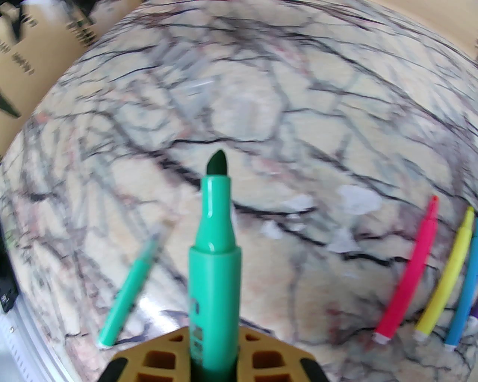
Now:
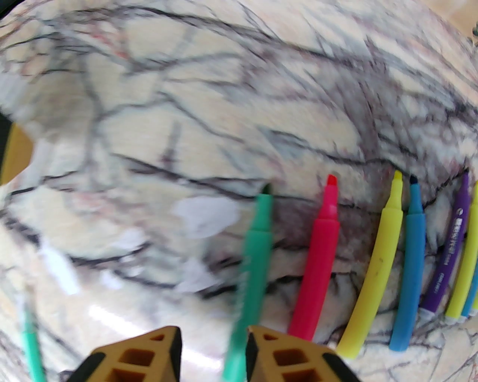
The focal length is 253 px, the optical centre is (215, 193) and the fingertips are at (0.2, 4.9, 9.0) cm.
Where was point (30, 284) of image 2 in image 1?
[172, 220]
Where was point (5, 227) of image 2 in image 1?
[157, 166]
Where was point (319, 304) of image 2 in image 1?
[414, 285]
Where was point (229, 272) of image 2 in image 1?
[365, 243]
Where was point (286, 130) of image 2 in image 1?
[413, 161]
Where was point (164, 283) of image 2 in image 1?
[318, 241]
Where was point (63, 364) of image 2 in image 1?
[168, 303]
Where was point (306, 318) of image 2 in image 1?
[405, 293]
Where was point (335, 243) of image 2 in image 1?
[432, 243]
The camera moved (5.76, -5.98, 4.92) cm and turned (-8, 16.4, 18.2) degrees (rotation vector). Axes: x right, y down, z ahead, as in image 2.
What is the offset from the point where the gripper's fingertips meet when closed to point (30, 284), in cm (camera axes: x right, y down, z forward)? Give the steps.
Match in image 1: (172, 220)
Lens distortion: too large to triangulate
Estimated depth: about 14.9 cm
Right of the camera: about -15.0 cm
Down from the camera: about 7.4 cm
From the fingertips = (right, down, depth) - fingertips = (-15.0, 7.4, 14.9) - (0.2, 4.9, 9.0) = (-15.2, 2.5, 5.9) cm
Would the fingertips close on that exact spot? no
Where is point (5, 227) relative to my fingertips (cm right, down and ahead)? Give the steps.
Match in image 1: (157, 166)
Lens distortion: too large to triangulate
Estimated depth: about 16.0 cm
Right of the camera: about -18.8 cm
Down from the camera: about 3.1 cm
From the fingertips = (right, down, depth) - fingertips = (-18.8, 3.1, 16.0) - (0.2, 4.9, 9.0) = (-19.0, -1.8, 7.0) cm
Would the fingertips close on that exact spot? no
